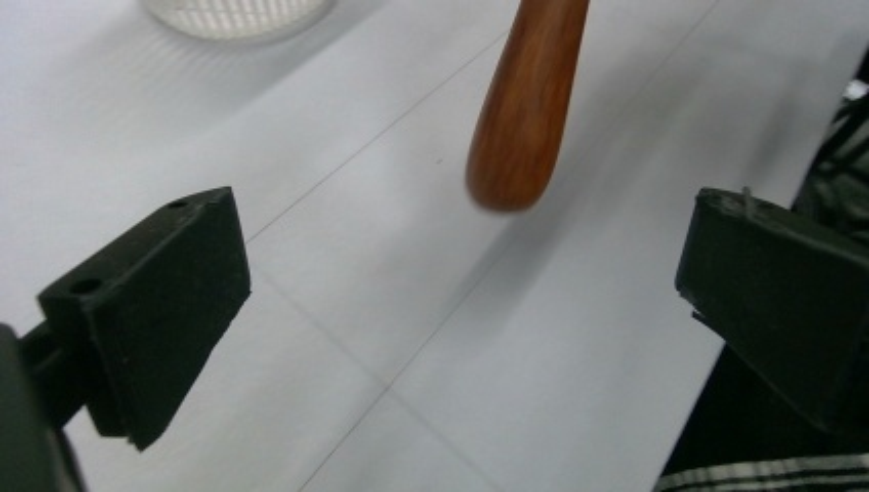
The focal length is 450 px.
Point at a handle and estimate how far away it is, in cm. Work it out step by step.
Location: (521, 113)
Edges: (488, 92), (566, 111)
Size in the image = √((566 − 488)² + (111 − 92)²) = 80 px
Physical size ≈ 2.6 cm
Depth = focal length × physical size ÷ size in the image = 450 × 2.6 ÷ 80 = 14.6 cm
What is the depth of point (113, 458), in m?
0.163
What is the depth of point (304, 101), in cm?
24.7
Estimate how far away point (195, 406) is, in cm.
17.4
